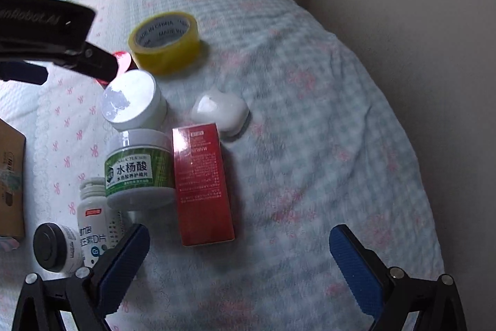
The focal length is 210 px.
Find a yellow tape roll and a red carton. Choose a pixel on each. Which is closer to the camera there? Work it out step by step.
Yellow tape roll: pixel (155, 52), depth ~ 19.5 cm
Red carton: pixel (203, 208), depth ~ 15.8 cm
Compare the depths: 15.8 < 19.5
Closer: red carton
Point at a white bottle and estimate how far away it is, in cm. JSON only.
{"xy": [99, 222], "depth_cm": 14.6}
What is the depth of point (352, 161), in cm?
20.2
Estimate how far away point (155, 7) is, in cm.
27.4
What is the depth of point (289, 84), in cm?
22.7
